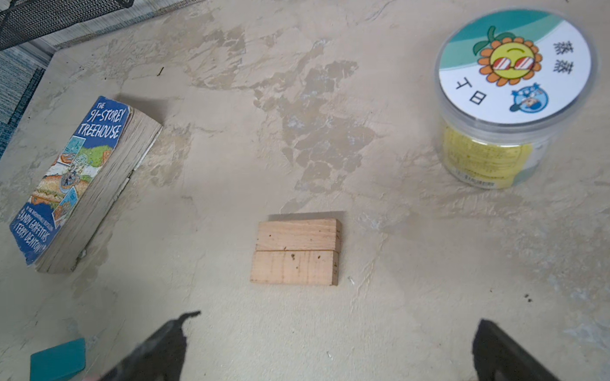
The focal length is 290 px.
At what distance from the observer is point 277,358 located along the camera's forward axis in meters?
0.25

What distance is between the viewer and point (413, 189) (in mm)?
243

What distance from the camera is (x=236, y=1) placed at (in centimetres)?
43.9

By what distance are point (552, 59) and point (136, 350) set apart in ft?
0.71

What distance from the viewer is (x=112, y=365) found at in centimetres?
31.1

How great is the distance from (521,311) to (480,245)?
46 millimetres

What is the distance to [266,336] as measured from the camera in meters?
0.26

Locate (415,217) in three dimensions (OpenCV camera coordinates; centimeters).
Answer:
(9.0, 2.0, 23.5)

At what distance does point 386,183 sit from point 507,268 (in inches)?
4.20

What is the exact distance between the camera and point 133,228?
0.36 metres

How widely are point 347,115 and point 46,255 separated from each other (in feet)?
1.17

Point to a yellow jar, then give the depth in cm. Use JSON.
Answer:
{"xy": [509, 97], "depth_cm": 15.0}

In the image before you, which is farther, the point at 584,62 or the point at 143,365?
the point at 584,62

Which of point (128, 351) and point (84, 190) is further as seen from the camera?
point (84, 190)

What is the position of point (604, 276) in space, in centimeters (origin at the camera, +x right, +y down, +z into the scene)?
(19.2, 5.2, 17.5)

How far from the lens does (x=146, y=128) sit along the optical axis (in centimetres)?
38.7

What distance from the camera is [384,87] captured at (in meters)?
0.29

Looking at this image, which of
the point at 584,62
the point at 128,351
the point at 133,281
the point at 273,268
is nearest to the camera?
the point at 584,62
